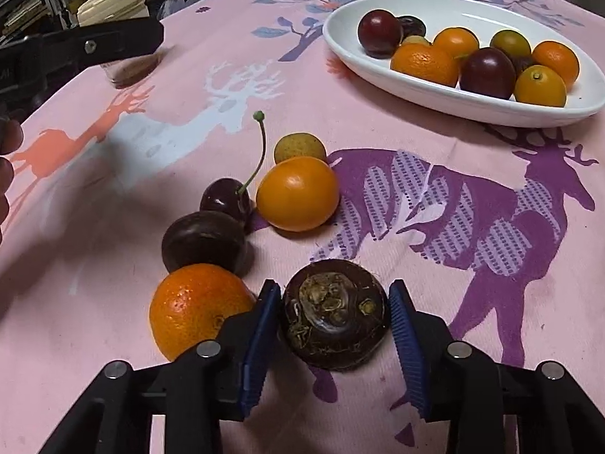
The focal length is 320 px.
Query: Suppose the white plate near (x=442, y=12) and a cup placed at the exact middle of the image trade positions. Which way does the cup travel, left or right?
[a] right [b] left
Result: a
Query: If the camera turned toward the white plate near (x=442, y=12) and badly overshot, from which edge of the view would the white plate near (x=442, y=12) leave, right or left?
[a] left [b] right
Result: a
